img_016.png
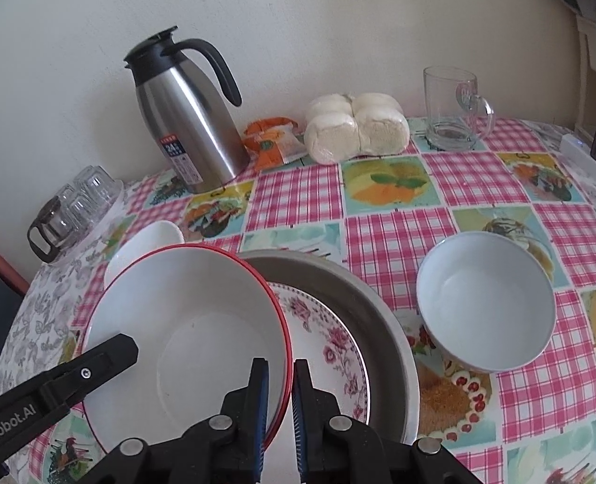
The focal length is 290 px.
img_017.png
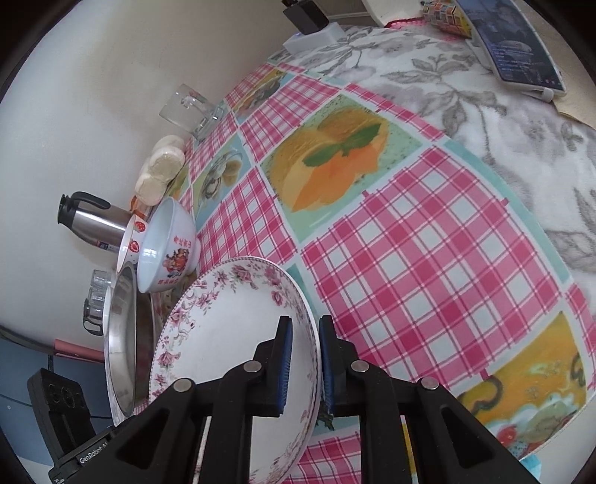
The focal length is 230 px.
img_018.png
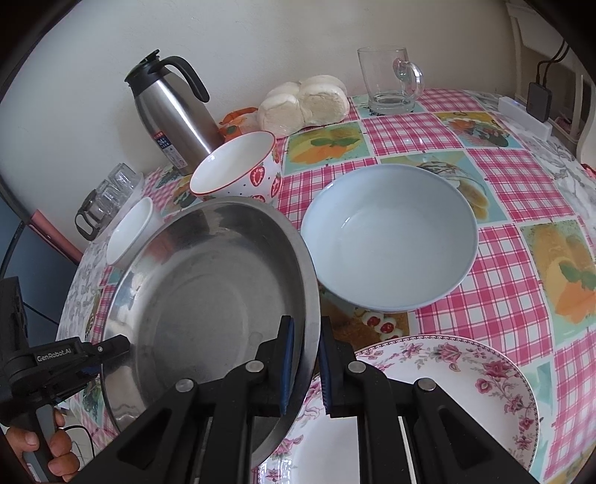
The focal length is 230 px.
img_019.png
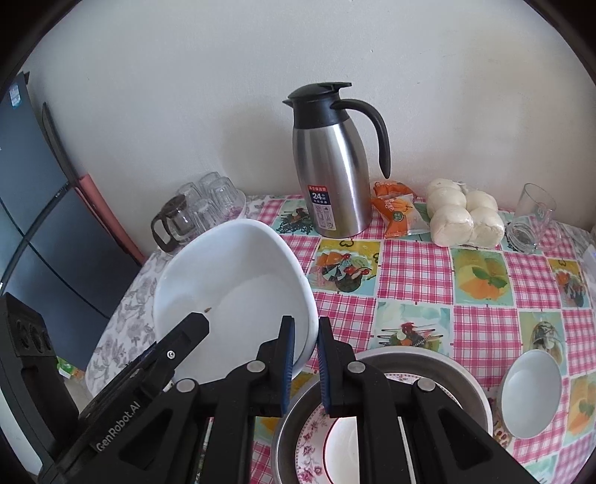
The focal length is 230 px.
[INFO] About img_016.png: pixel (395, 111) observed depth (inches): 14.0
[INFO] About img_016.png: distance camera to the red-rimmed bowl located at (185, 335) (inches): 6.2
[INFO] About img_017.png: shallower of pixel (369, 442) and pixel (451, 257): pixel (369, 442)
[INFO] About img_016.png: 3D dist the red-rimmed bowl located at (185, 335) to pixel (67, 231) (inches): 23.1
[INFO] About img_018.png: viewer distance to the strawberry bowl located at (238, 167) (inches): 11.1
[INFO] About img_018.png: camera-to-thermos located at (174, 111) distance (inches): 11.9
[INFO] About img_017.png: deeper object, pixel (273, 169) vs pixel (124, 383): pixel (124, 383)
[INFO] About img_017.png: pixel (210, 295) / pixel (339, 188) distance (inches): 5.5
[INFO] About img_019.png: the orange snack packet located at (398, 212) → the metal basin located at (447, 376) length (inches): 11.1
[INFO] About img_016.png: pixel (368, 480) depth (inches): 1.8
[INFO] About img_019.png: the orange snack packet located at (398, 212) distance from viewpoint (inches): 14.7
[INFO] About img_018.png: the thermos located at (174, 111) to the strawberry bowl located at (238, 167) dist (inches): 8.3
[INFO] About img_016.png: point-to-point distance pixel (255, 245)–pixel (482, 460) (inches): 12.4
